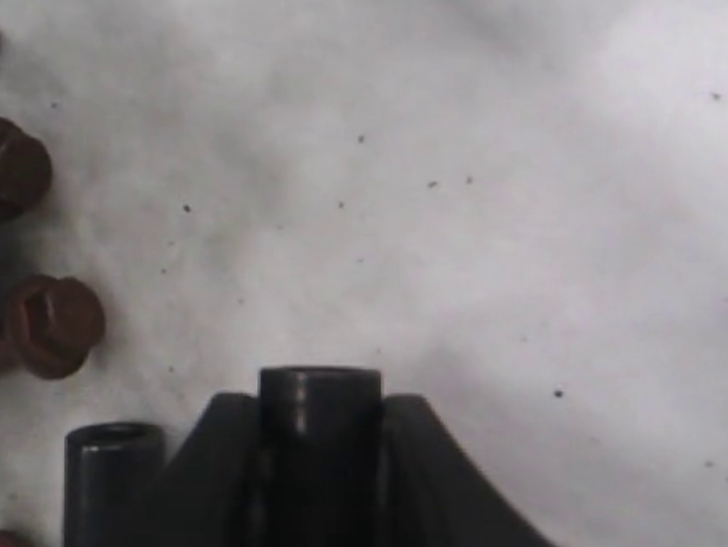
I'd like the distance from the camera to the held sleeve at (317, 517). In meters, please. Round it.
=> 0.11 m.
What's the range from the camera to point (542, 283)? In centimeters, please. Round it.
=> 14 cm.
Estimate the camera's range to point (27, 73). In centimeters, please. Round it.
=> 17 cm.
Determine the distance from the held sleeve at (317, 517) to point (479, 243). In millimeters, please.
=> 60 mm.
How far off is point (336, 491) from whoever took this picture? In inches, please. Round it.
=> 4 in.
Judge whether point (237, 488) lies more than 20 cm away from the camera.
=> No.
